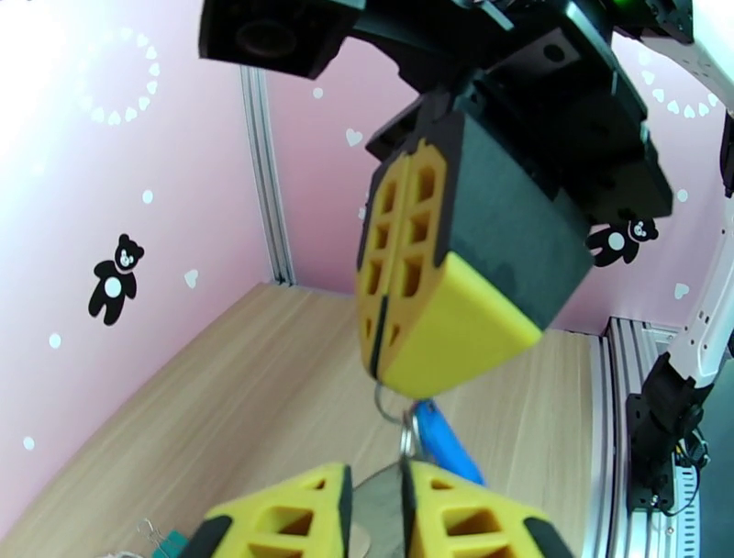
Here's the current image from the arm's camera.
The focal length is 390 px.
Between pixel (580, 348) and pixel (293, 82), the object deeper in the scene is pixel (293, 82).
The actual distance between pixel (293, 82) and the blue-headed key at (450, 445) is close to 75.1 cm.
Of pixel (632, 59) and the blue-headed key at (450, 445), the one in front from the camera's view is the blue-headed key at (450, 445).
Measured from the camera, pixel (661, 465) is 33.4 cm away.
